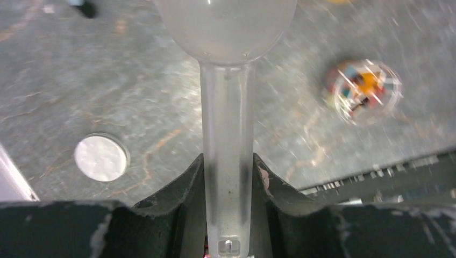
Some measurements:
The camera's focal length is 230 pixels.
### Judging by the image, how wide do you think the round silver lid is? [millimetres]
83

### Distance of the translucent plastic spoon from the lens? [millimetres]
107

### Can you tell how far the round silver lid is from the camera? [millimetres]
375

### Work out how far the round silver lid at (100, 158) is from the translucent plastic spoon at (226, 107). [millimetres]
345

